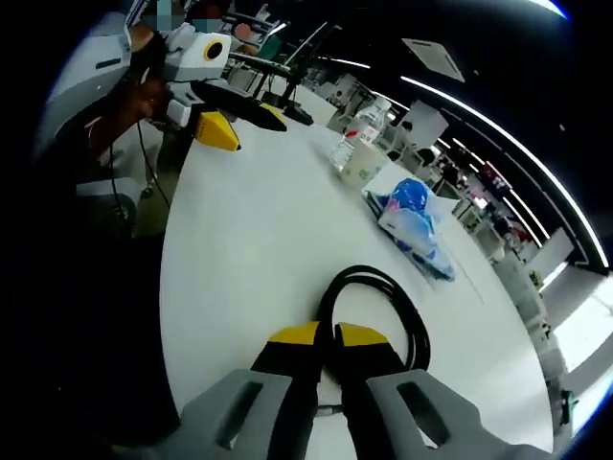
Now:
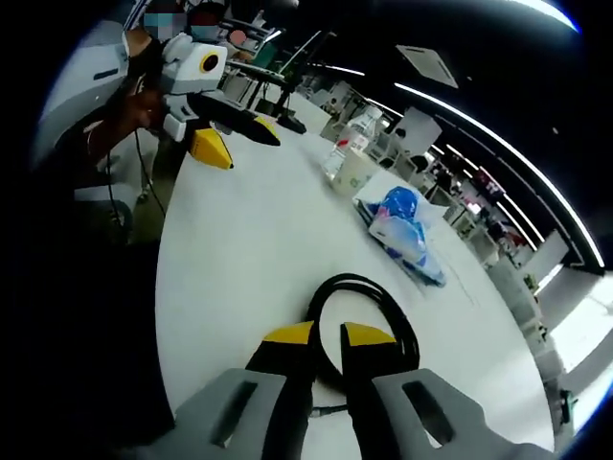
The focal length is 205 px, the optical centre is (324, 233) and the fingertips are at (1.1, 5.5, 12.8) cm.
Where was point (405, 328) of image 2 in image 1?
[417, 322]
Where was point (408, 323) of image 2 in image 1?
[419, 317]
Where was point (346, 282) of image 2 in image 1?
[358, 274]
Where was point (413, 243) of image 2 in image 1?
[423, 236]
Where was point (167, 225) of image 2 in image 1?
[171, 218]
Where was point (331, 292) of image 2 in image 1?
[344, 285]
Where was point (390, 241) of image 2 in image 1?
[400, 234]
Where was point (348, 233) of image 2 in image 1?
[357, 225]
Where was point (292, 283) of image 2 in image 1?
[300, 278]
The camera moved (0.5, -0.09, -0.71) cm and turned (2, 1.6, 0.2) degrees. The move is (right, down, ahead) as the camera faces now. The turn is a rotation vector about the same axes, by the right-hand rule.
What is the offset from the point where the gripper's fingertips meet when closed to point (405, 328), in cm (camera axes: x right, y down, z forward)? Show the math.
Match in image 1: (417, 322)
Lens distortion: too large to triangulate
Depth by eye ≈ 19.4 cm
Right of the camera ≈ 8.9 cm
Down from the camera ≈ 10.3 cm
From the fingertips = (right, down, depth) - fingertips = (8.9, 10.3, 19.4) - (1.1, 5.5, 12.8) = (7.8, 4.8, 6.6) cm
Between the fingers? no
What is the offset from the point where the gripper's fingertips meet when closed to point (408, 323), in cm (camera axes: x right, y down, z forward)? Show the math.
Match in image 1: (419, 317)
Lens distortion: too large to triangulate
Depth by eye ≈ 19.8 cm
Right of the camera ≈ 9.4 cm
Down from the camera ≈ 10.0 cm
From the fingertips = (right, down, depth) - fingertips = (9.4, 10.0, 19.8) - (1.1, 5.5, 12.8) = (8.3, 4.5, 7.0) cm
Between the fingers? no
